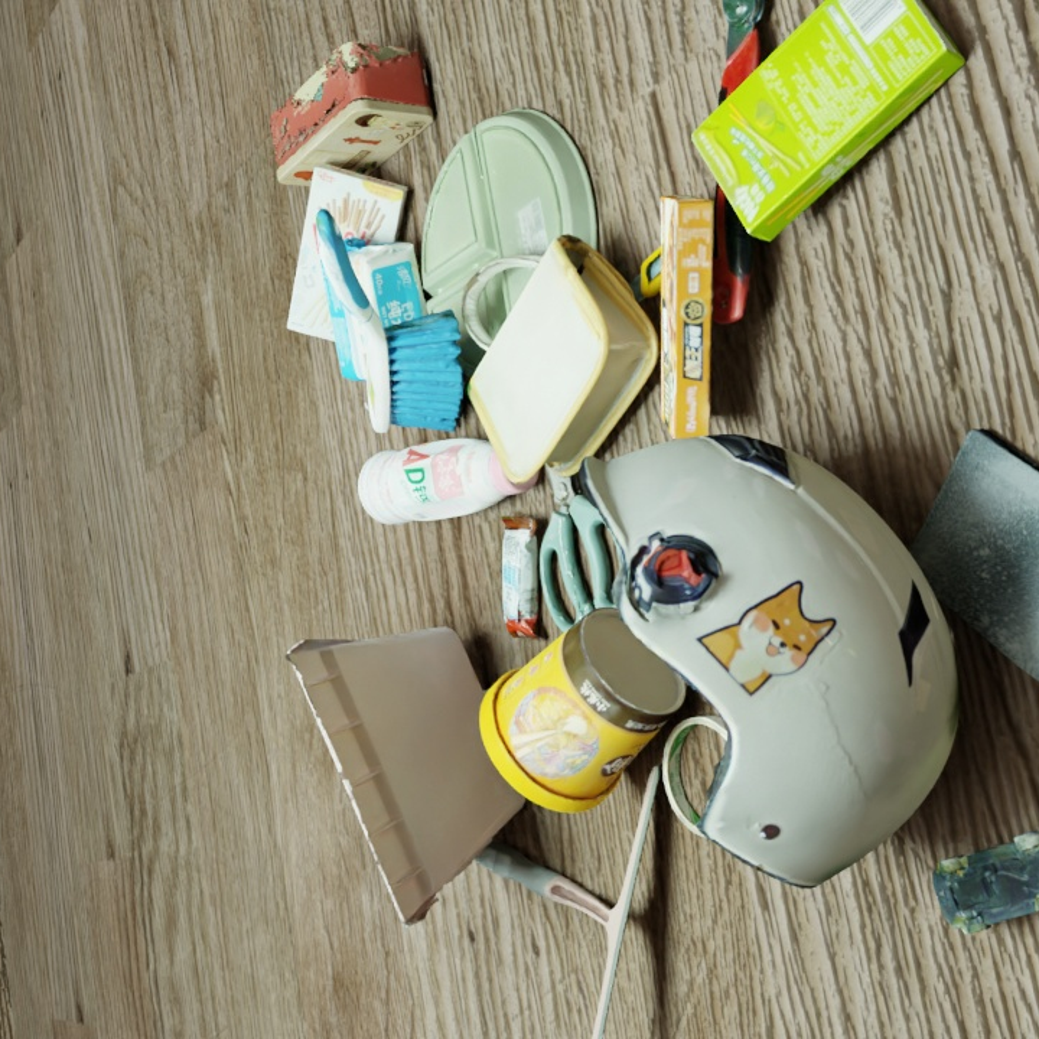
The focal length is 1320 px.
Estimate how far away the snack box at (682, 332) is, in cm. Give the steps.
Edges: (687, 199), (685, 438)
Actual span ≈ 15.9 cm
Apparent span = sqrt((687 - 685)^2 + (438 - 199)^2) = 239 px
Distance = focal length * actual span / apparent span = 1320 * 15.9 / 239 = 87.8 cm
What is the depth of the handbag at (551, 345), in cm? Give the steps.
Edges: (629, 283), (504, 472)
Actual span ≈ 17.1 cm
Apparent span = sqrt((629 - 504)^2 + (472 - 283)^2) = 227 px
Distance = focal length * actual span / apparent span = 1320 * 17.1 / 227 = 99.4 cm
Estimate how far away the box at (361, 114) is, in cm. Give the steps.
Edges: (270, 116), (433, 115)
Actual span ≈ 14.9 cm
Apparent span = sqrt((433 - 270)^2 + (116 - 115)^2) = 163 px
Distance = focal length * actual span / apparent span = 1320 * 14.9 / 163 = 120.7 cm
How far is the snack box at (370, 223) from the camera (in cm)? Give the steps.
Edges: (359, 172), (323, 340)
Actual span ≈ 16.0 cm
Apparent span = sqrt((359 - 323)^2 + (340 - 172)^2) = 172 px
Distance = focal length * actual span / apparent span = 1320 * 16.0 / 172 = 122.8 cm
